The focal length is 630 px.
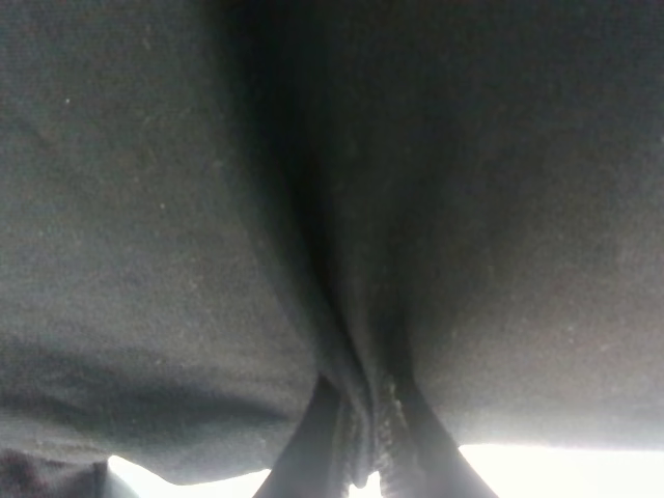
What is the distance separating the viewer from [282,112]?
3.56 inches

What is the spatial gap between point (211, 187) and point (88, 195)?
20 millimetres

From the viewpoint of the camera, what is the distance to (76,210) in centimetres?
10.4

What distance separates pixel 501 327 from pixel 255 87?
5.6 centimetres

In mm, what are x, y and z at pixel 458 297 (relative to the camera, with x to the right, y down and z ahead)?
(21, 8, 104)

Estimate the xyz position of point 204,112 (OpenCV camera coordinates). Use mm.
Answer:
(-18, -19, 91)

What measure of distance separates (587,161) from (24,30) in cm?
8.2

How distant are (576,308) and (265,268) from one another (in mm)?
52

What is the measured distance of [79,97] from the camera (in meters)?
0.09

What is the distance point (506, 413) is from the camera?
120 mm

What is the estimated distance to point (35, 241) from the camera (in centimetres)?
10.8

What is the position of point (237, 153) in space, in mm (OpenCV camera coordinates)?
(-14, -14, 95)

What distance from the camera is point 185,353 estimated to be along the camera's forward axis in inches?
4.84

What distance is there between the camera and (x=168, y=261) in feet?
0.36

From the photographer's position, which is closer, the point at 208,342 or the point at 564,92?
the point at 564,92

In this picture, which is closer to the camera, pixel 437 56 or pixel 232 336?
pixel 437 56

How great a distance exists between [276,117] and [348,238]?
0.02m

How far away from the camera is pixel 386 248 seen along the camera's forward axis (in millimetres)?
100

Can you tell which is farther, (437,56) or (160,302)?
(160,302)

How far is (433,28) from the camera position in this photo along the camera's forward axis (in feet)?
0.27

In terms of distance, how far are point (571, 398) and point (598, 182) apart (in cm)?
4.5
